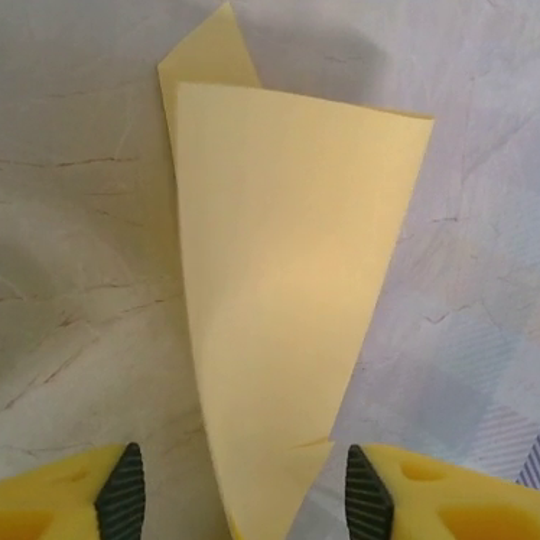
Question: The curled sheet at (296, 184): how far in front of the fingers, along the direction the hand points? Roughly is fine. Reply in plain English.
Answer: Approx. 6 cm.

Question: Find the gripper displacement, left-right and up-down in the camera view, that aligns it with the curled sheet at (296, 184). Roughly is fine. Reply in plain English.
Answer: Roughly 1 cm right and 3 cm up.

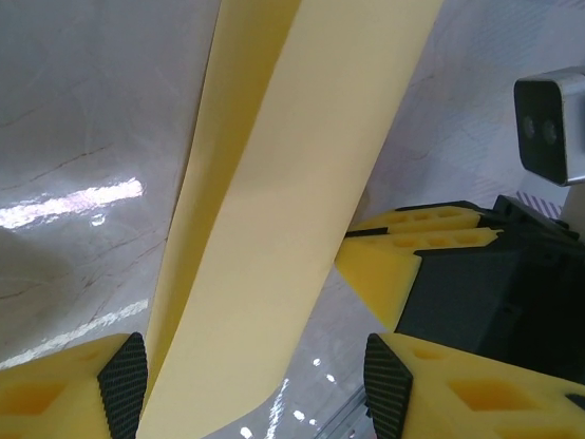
Question: The paper at (302, 96): how far in front of the fingers, along the direction the hand points? Roughly is fine. Reply in plain English.
Answer: Approx. 5 cm.

Question: Find the gripper displacement, left-right and up-down in the camera view, that aligns it with the paper at (302, 96). Roughly is fine. Reply in plain English.
Answer: Roughly 1 cm right and 5 cm up.

